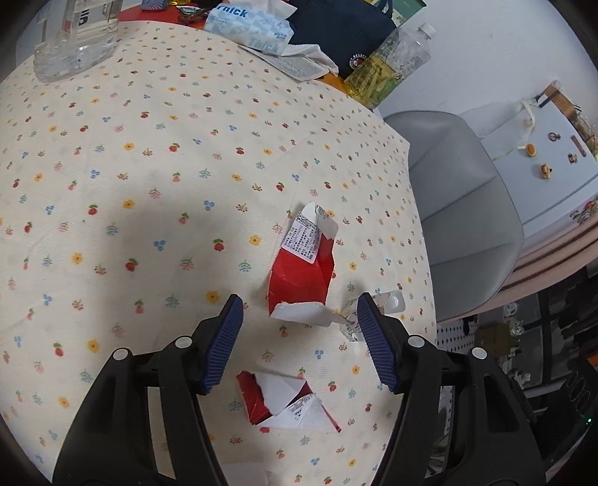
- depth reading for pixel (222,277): 5 inches.
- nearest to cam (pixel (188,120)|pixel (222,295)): Pixel (222,295).
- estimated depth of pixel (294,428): 4 inches.
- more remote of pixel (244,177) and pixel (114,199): Pixel (244,177).
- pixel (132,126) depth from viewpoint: 5 inches.
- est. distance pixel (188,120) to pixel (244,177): 3 inches.
